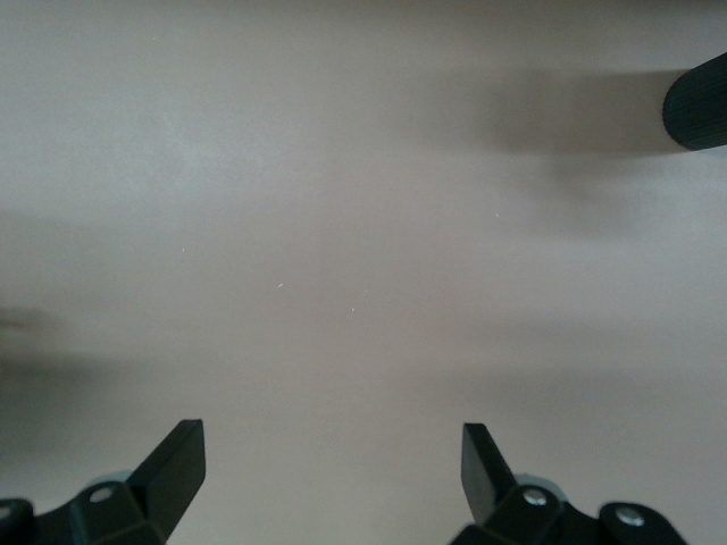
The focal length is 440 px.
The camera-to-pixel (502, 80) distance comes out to 52 centimeters.
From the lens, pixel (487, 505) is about 12 centimeters away.
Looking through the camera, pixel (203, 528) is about 60 centimeters away.
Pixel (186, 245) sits 55 centimeters from the camera.
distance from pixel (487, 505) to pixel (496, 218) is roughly 46 centimeters
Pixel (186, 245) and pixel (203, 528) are 39 centimeters apart.
